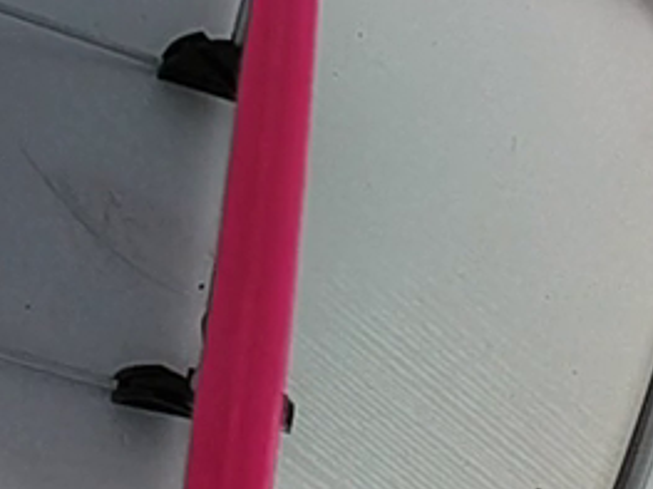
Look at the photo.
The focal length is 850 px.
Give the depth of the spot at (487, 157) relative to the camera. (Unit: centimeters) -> 47.4 centimeters
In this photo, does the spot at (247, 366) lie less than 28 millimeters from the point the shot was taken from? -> No
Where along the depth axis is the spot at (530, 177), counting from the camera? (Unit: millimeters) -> 484 millimeters
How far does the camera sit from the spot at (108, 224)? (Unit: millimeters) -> 355 millimeters
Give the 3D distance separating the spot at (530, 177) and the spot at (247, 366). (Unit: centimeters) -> 44.3 centimeters
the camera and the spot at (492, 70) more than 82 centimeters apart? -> No
